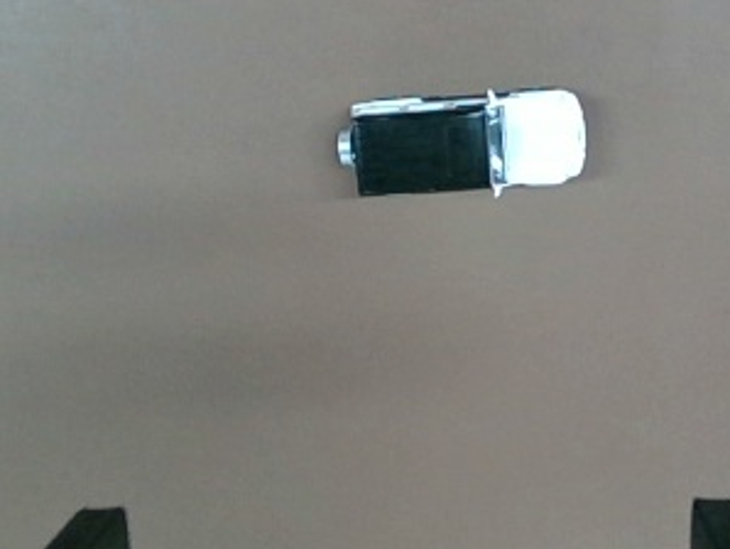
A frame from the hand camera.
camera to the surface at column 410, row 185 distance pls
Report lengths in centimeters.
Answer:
50.2cm from the camera.
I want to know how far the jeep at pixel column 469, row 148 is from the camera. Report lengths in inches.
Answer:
Estimated at 19.4in.
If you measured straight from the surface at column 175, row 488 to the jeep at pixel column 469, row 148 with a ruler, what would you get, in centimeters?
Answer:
Roughly 29.1cm in a straight line.
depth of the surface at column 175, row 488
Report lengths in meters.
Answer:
It's 0.622m away.
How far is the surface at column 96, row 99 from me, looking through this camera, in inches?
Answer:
22.1in from the camera.
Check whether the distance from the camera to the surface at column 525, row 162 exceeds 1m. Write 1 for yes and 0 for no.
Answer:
0
